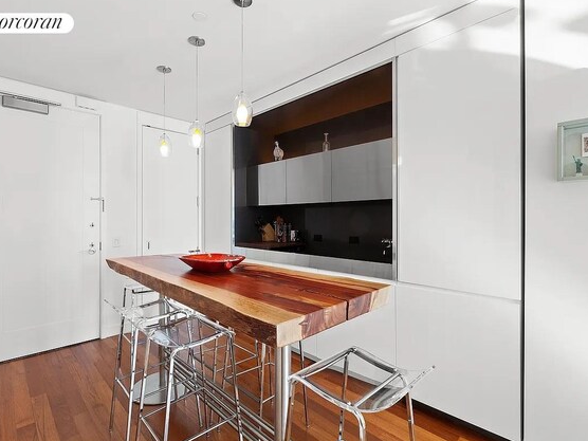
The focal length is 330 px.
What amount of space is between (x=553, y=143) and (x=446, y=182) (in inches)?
22.2

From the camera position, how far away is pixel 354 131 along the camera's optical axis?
3.28 meters

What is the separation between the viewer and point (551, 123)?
169 cm

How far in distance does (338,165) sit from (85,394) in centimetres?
272

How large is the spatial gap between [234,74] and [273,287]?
2.20 m

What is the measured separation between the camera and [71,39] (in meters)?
2.39

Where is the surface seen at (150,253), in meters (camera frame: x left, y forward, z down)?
(1.73, 4.07, 0.40)

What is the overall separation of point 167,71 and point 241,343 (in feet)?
8.86

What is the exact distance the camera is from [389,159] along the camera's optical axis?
101 inches

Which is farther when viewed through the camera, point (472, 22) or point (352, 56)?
point (352, 56)

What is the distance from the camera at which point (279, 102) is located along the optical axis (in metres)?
3.32

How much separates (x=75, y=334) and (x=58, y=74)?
2.53m

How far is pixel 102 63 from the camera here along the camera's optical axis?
9.12 ft

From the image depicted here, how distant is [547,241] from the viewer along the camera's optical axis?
171cm

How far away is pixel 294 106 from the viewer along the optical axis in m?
3.36

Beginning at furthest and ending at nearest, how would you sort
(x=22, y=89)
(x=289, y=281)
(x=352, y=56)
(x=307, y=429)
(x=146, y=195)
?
1. (x=146, y=195)
2. (x=22, y=89)
3. (x=352, y=56)
4. (x=307, y=429)
5. (x=289, y=281)

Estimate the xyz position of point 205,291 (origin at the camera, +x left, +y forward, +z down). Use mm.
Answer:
(388, 1478, 311)

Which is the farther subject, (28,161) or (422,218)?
(28,161)

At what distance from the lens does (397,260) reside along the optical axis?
2.37 m

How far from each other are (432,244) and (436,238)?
5 centimetres

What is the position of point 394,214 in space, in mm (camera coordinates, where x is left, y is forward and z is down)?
(-726, 2393, -46)

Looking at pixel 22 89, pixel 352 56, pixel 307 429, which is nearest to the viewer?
pixel 307 429

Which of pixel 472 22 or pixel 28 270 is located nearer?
pixel 472 22
